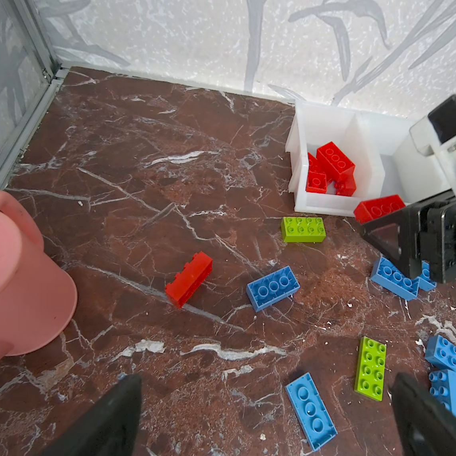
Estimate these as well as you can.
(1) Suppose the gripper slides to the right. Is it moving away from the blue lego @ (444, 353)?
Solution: no
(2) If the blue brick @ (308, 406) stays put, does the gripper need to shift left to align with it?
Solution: no
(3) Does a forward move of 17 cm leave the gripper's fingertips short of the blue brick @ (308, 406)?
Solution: no
